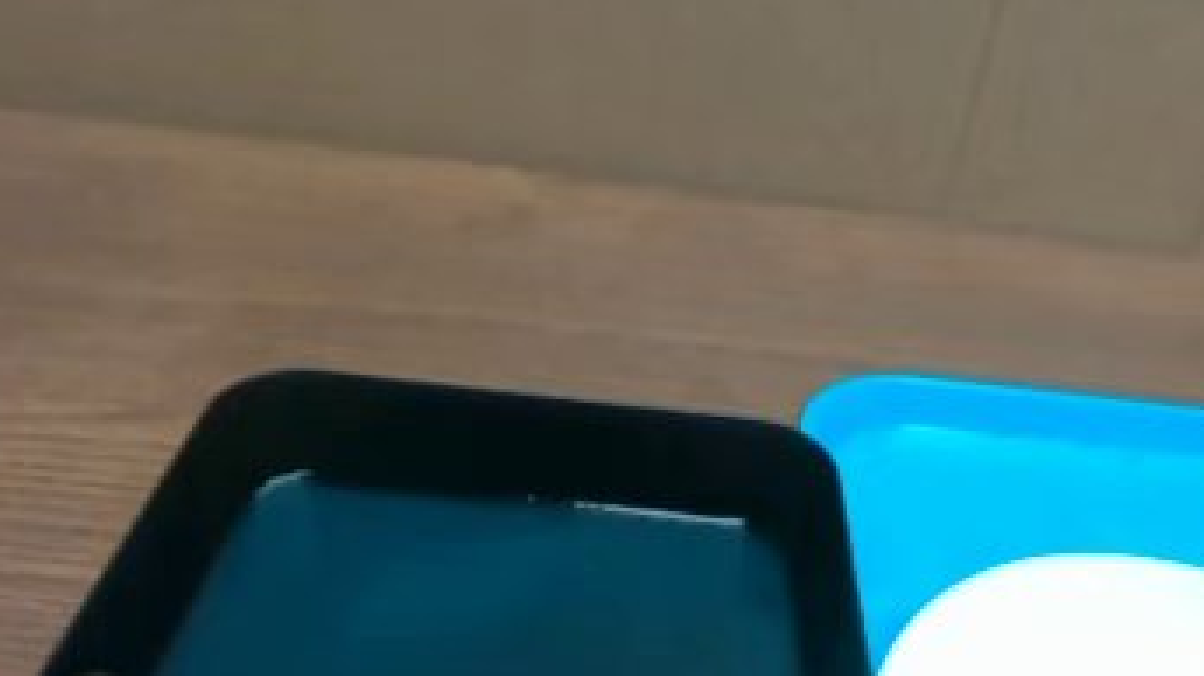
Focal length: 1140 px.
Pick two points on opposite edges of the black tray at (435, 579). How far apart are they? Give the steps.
Actual size ≈ 19.2 cm
Opposite edges: (47, 667), (866, 667)
Apparent size = 866 - 47 = 819 px
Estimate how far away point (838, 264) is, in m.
0.558
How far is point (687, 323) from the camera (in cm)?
48.8
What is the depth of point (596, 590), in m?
0.338
